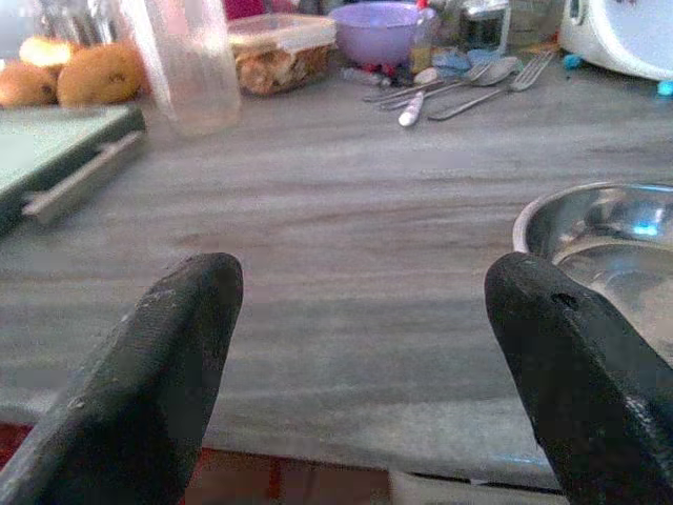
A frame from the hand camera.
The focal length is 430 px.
Query: Find a bowl. Give the pixel, then the depth in mm. If it isn't there, say "unknown".
Result: x=605, y=237, 218 mm
